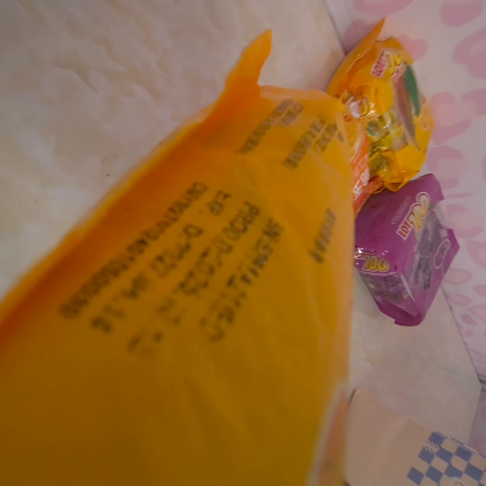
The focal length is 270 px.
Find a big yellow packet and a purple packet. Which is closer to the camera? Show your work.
Big yellow packet: pixel (374, 82), depth: about 28.0 cm
Purple packet: pixel (407, 247), depth: about 31.7 cm
Depths: 28.0 < 31.7
Closer to the camera: big yellow packet
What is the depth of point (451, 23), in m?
0.299
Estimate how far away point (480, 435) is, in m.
0.692
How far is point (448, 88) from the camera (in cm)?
34.0
